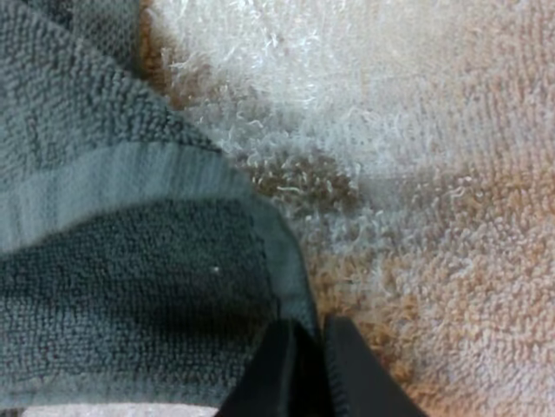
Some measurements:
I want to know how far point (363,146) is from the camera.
15.5 cm

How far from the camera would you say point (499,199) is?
14.9 cm

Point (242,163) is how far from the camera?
16.3 cm

